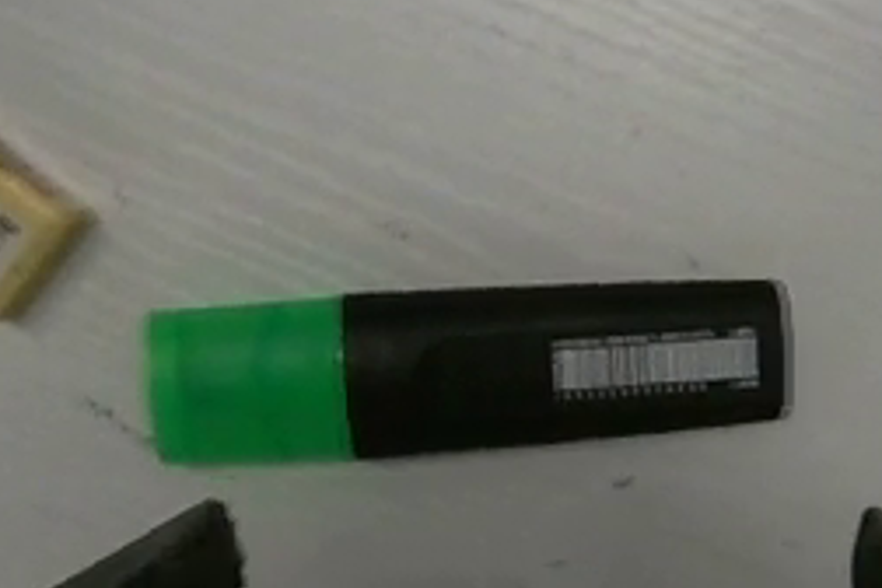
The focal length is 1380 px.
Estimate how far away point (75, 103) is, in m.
0.23
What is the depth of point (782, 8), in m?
0.23
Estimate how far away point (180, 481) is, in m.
0.24
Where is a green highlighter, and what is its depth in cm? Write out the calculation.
Location: (337, 379)
Edge pixels: (148, 390), (788, 350)
Size in the image = √((788 - 148)² + (390 - 350)²) = 641 px
True size ≈ 10.4 cm
Distance from the camera = focal length · true size / size in the image = 1380 · 10.4 / 641 = 22.4 cm
